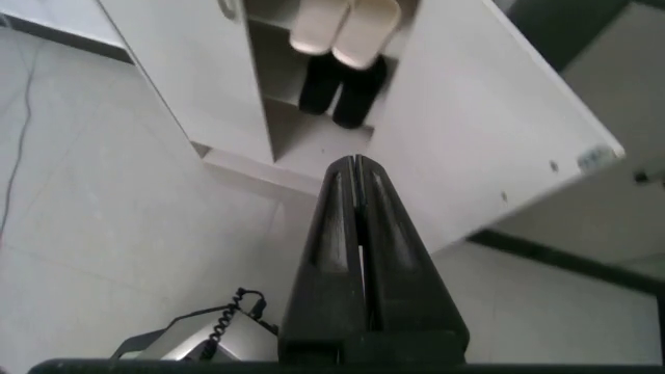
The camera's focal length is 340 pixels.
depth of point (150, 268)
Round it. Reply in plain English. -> Seen from the camera, point (150, 268) lies at a depth of 109 centimeters.
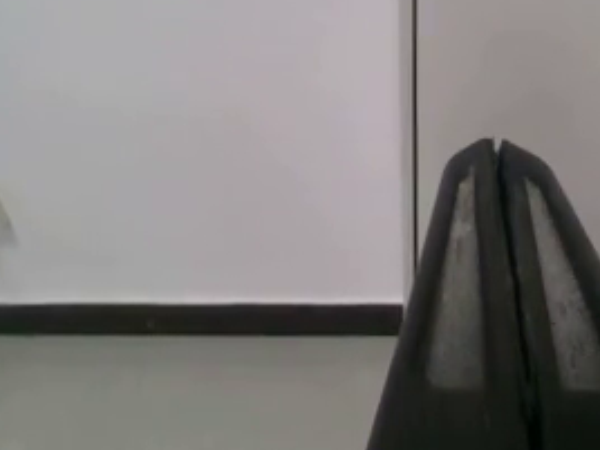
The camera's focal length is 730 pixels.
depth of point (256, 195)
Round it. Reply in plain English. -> Seen from the camera, point (256, 195) lies at a depth of 108 centimeters.
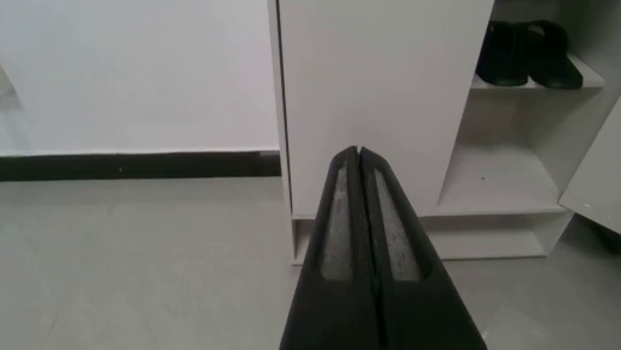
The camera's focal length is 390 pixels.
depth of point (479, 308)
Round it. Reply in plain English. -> Seen from the camera, point (479, 308) lies at a depth of 75 centimeters.
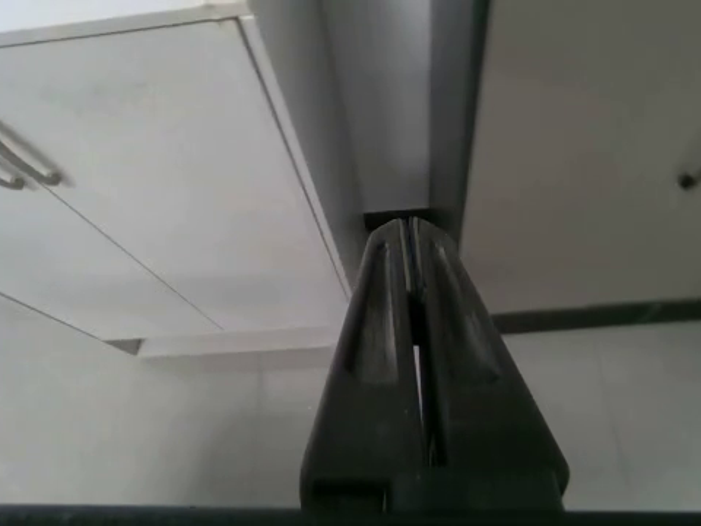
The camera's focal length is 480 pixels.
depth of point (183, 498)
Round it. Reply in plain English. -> Seen from the camera, point (183, 498) lies at a depth of 104 centimeters.
